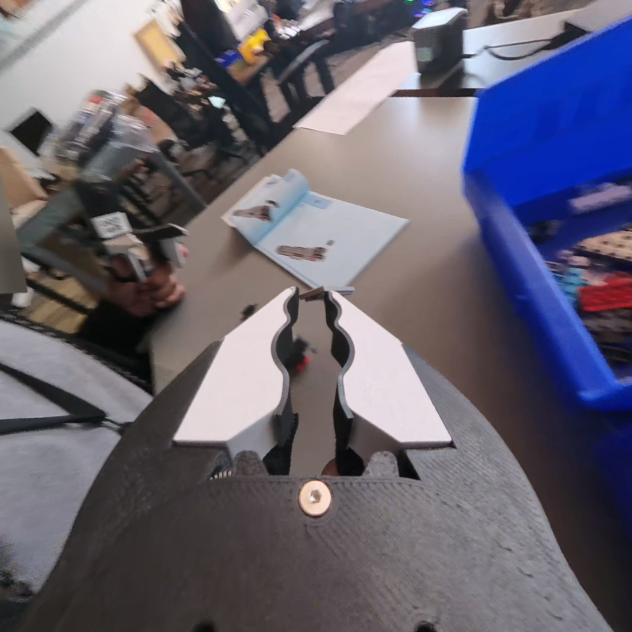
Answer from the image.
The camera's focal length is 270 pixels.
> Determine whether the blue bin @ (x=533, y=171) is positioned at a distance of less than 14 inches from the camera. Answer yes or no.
Yes
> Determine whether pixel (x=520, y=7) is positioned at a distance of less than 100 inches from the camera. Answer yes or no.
Yes
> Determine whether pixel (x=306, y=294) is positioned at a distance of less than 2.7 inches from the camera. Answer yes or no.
No
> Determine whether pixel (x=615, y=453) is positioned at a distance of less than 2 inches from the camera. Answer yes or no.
No
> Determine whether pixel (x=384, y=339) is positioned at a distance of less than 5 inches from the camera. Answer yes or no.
Yes
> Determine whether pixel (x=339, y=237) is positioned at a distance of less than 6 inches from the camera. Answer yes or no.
No
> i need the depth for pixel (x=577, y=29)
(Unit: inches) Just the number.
11.7
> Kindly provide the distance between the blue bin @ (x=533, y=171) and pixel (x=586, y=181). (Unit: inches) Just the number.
1.8
